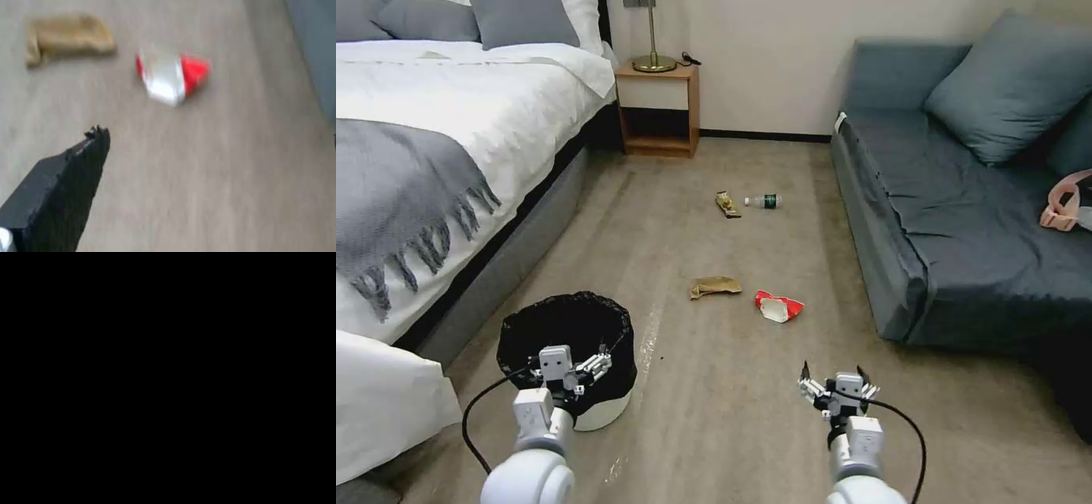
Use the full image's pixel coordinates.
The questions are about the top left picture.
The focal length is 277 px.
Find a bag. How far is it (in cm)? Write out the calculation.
Location: (67, 36)
Edges: (26, 43), (108, 29)
Span in pixels = sqrt((108 - 26)**2 + (43 - 29)**2) = 83 px
Real span ~ 16.3 cm
Depth = focal length * real span / span in pixels = 277 * 16.3 / 83 = 54.4 cm
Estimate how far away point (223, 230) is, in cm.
41.1
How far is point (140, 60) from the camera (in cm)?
54.5
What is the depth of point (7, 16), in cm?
66.4
